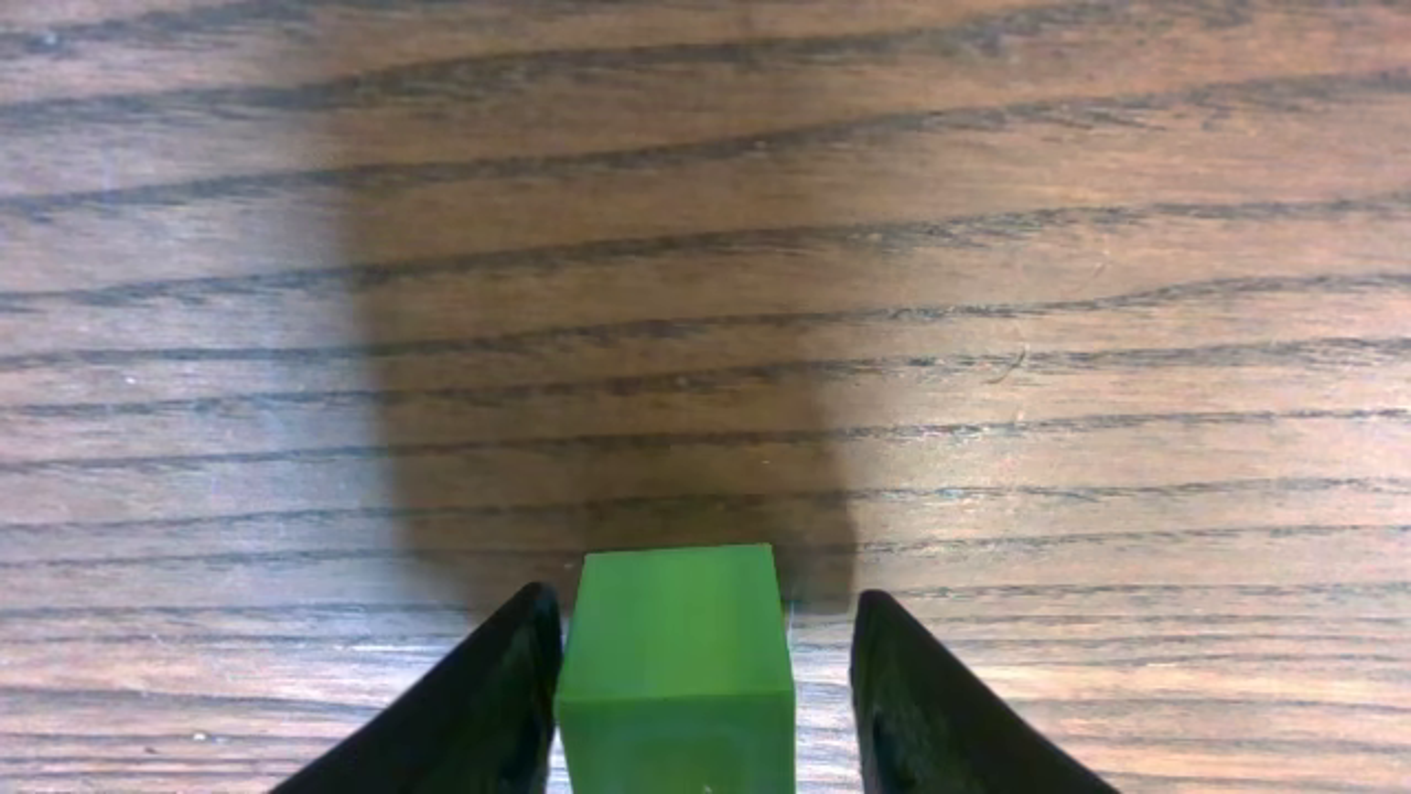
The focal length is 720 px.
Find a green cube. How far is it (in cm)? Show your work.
Location: (673, 706)
Opposite edges: (563, 669), (790, 669)
Apparent size = 790 - 563 = 227 px
True size ~ 2.5 cm
Distance from the camera = focal length * true size / apparent size = 720 * 2.5 / 227 = 7.9 cm
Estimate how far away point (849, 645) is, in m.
0.08
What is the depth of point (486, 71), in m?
0.08
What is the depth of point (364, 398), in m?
0.10
